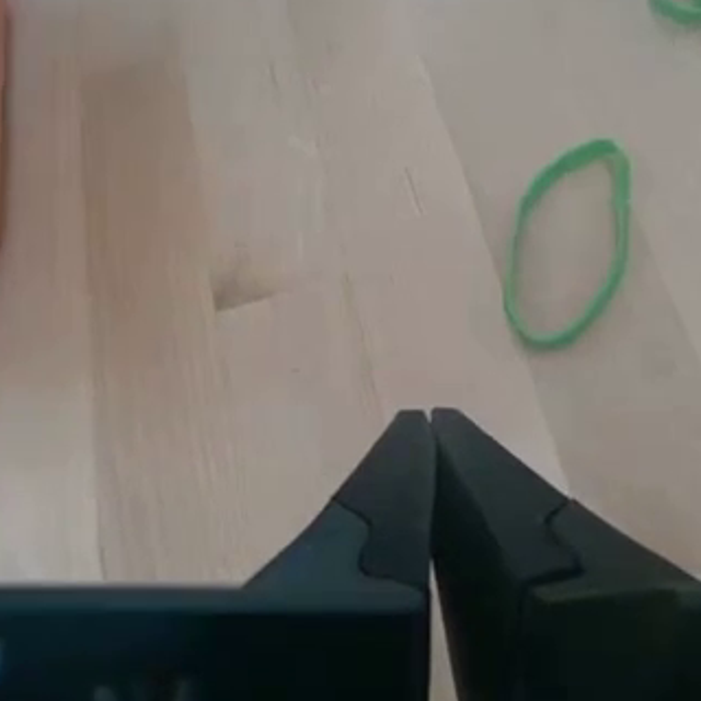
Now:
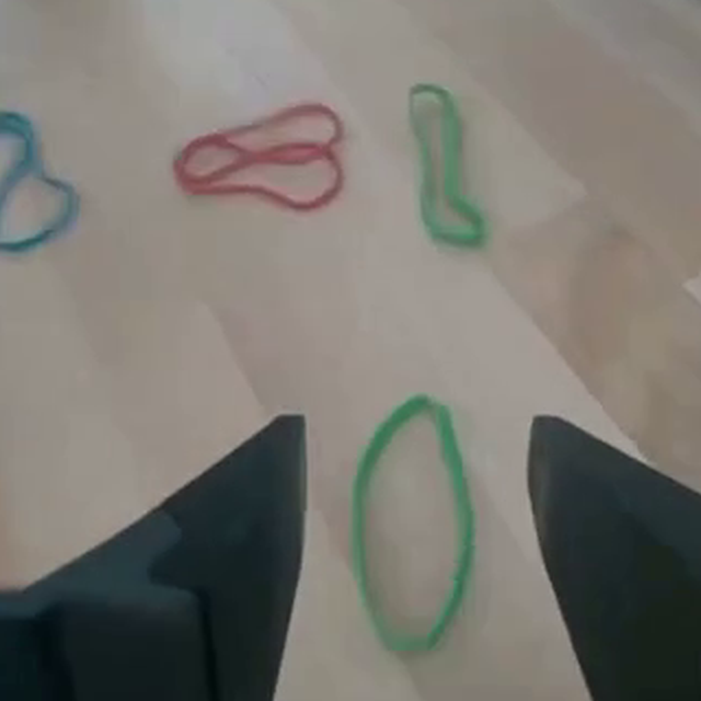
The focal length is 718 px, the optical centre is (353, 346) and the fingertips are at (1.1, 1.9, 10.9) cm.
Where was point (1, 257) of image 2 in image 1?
out of view
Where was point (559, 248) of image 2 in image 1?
out of view
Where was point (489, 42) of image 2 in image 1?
out of view
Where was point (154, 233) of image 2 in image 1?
out of view
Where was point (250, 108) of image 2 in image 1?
out of view
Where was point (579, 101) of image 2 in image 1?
out of view
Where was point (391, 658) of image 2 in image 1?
[515, 347]
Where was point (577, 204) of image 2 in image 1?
out of view
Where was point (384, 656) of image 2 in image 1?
[510, 343]
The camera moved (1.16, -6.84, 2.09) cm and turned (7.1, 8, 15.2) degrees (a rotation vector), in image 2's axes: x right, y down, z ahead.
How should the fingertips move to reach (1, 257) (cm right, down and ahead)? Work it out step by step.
Match in image 1: out of view, so can't triangulate
Depth: about 29.8 cm
Right of the camera = (x - centre x) * depth / focal length = (1 - 353) * 29.8 / 718 = -14.6 cm
Down from the camera = (y - centre y) * depth / focal length = (257 - 346) * 29.8 / 718 = -3.7 cm
From the fingertips = (right, down, depth) - fingertips = (-14.6, -3.7, 29.8) - (1.1, 1.9, 10.9) = (-15.7, -5.6, 18.9) cm
Would closing now pinch that exact spot? no
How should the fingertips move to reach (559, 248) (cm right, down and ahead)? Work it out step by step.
Match in image 1: out of view, so can't triangulate
Depth: about 25.0 cm
Right of the camera = (x - centre x) * depth / focal length = (559 - 353) * 25.0 / 718 = 7.2 cm
Down from the camera = (y - centre y) * depth / focal length = (248 - 346) * 25.0 / 718 = -3.4 cm
From the fingertips = (right, down, depth) - fingertips = (7.2, -3.4, 25.0) - (1.1, 1.9, 10.9) = (6.1, -5.3, 14.1) cm
Would closing now pinch that exact spot? no
